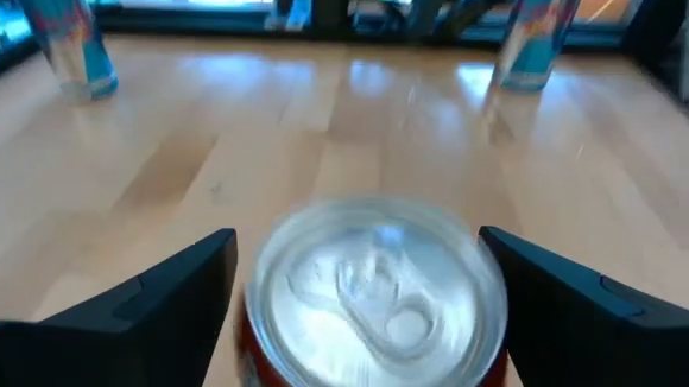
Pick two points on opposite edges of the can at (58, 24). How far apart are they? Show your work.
Real size ≈ 5.3 cm
Edges: (36, 36), (89, 8)
Apparent size = √((89 − 36)² + (36 − 8)²) = 60 px
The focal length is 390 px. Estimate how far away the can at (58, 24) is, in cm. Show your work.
Depth = focal length × real size ÷ apparent size = 390 × 5.3 ÷ 60 = 34.5 cm
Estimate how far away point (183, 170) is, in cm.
30.5
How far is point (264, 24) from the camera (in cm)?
49.7
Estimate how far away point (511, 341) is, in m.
0.085
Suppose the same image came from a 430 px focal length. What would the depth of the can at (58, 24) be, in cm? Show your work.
Depth = focal length × real size ÷ apparent size = 430 × 5.3 ÷ 60 = 38.0 cm
